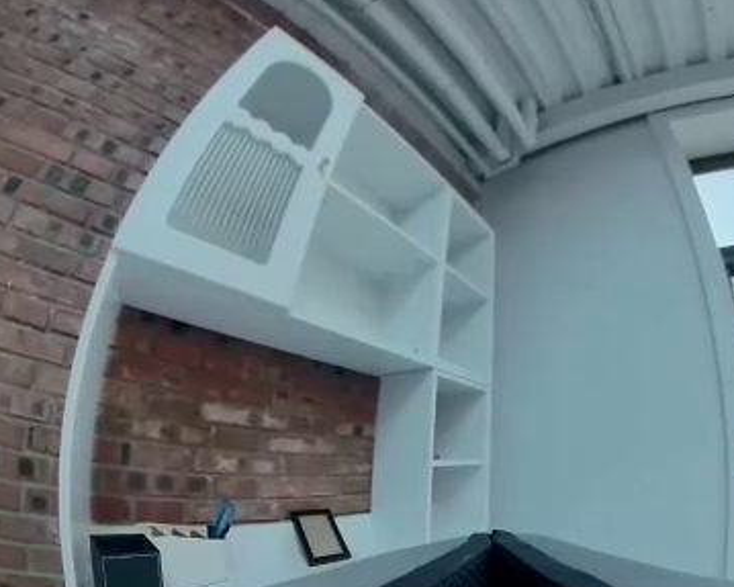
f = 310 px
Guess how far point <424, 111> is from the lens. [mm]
1501 mm
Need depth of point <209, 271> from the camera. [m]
0.506 m
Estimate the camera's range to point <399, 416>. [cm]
81.4 cm
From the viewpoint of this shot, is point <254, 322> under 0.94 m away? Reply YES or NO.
YES
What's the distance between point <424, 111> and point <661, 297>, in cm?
136.6 cm
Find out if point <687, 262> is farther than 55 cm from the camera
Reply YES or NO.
YES
